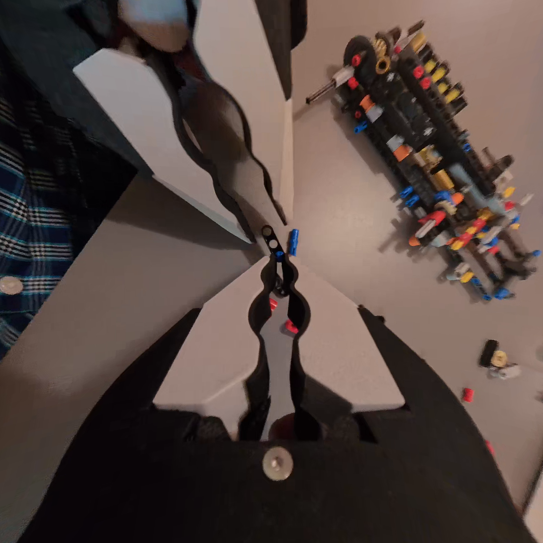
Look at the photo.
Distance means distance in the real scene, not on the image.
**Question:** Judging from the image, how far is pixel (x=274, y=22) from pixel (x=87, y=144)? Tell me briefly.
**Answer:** The distance separating pixel (x=274, y=22) and pixel (x=87, y=144) is roughly 199 millimetres.

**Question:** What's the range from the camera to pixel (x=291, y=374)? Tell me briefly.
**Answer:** Along the camera's viewing axis, pixel (x=291, y=374) is 77 millimetres out.

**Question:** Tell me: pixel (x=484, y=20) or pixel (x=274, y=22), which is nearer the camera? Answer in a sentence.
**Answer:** Of pixel (x=484, y=20) and pixel (x=274, y=22), the lower depth value goes to pixel (x=274, y=22).

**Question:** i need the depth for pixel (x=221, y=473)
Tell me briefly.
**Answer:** The image puts pixel (x=221, y=473) at a depth of 46 millimetres.

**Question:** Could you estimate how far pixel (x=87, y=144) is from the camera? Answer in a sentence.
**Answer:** In this image, the depth of pixel (x=87, y=144) is roughly 225 millimetres.

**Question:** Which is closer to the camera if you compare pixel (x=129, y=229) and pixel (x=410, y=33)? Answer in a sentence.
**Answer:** Looking at pixel (x=129, y=229) and pixel (x=410, y=33), what sits nearer the lens is pixel (x=129, y=229).

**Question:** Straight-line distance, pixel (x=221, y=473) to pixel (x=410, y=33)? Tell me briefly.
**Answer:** As the crow flies, pixel (x=221, y=473) to pixel (x=410, y=33) is 281 millimetres.

